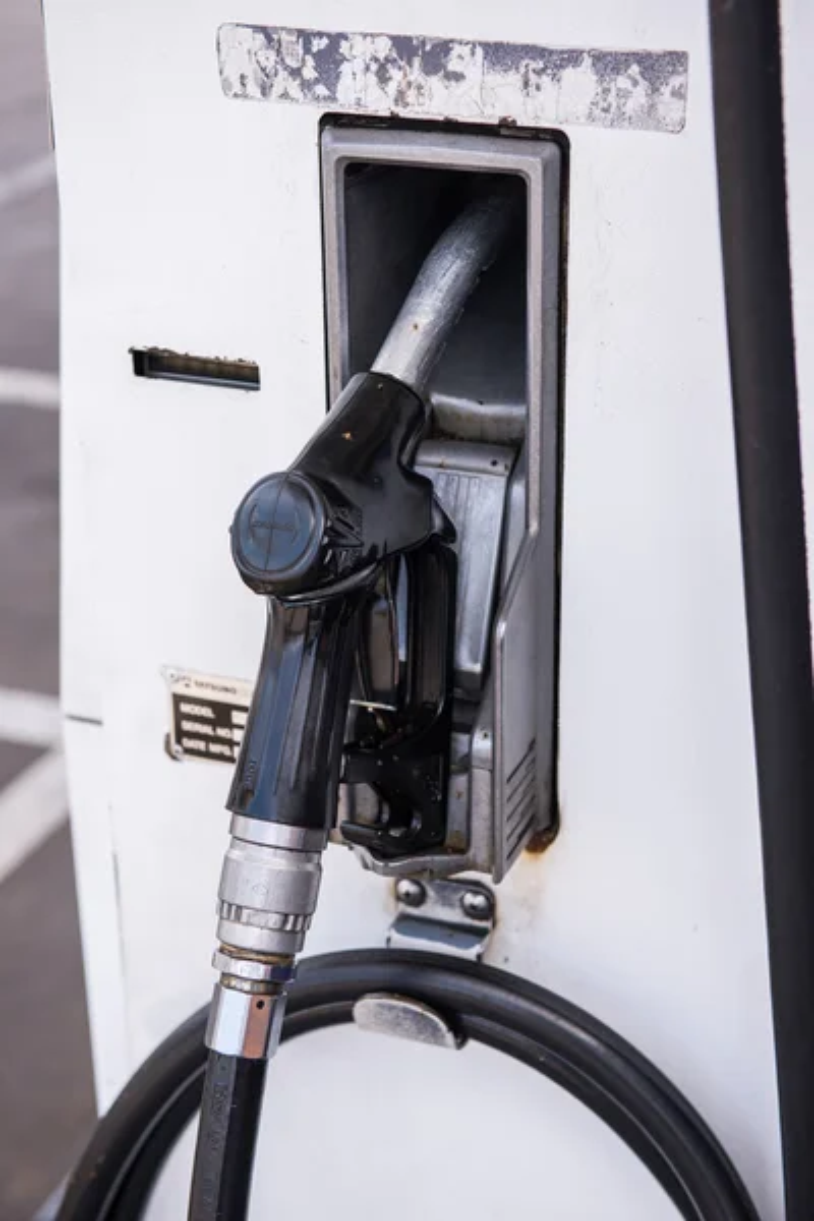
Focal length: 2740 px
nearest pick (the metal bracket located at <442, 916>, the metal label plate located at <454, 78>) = the metal label plate
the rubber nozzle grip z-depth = 1.30 m
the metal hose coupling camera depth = 1.31 m
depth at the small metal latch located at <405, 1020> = 1.46 m
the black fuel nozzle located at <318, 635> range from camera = 1.29 m
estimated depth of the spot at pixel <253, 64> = 1.33 m
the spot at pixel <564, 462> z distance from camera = 1.35 m
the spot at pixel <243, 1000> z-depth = 1.32 m
